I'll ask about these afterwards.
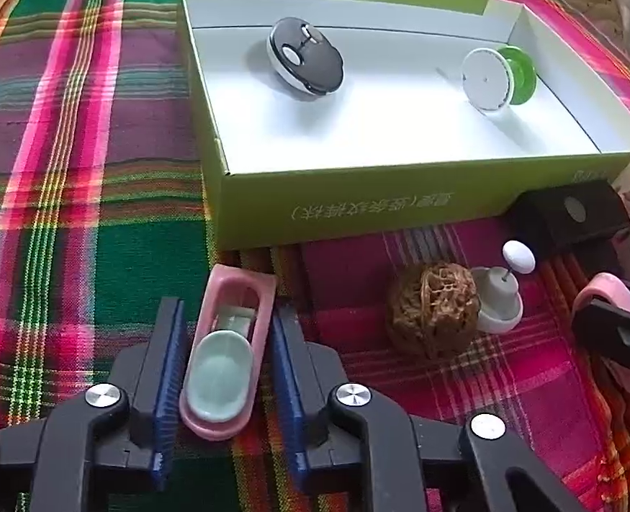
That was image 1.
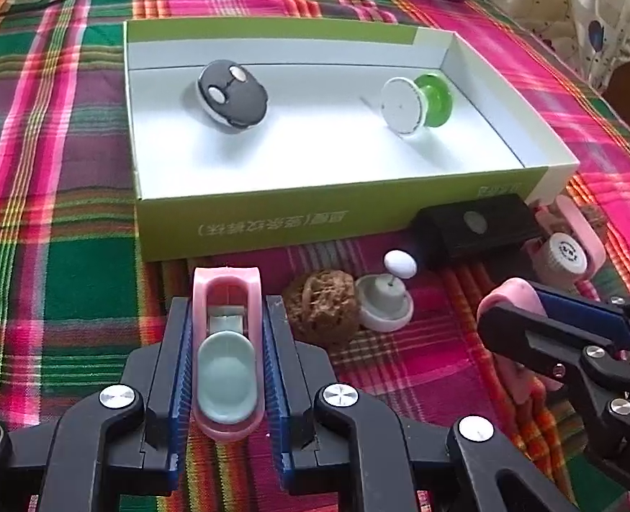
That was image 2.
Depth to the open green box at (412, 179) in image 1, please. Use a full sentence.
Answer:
The open green box at (412, 179) in image 1 sits 134 mm from the camera.
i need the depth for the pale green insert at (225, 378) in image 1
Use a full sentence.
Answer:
Along the camera's viewing axis, the pale green insert at (225, 378) in image 1 is 105 mm out.
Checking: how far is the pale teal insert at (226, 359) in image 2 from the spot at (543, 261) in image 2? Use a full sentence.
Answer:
A string stretched from the pale teal insert at (226, 359) in image 2 to the spot at (543, 261) in image 2 would measure 175 mm.
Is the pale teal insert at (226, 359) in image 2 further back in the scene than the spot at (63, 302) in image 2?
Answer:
No.
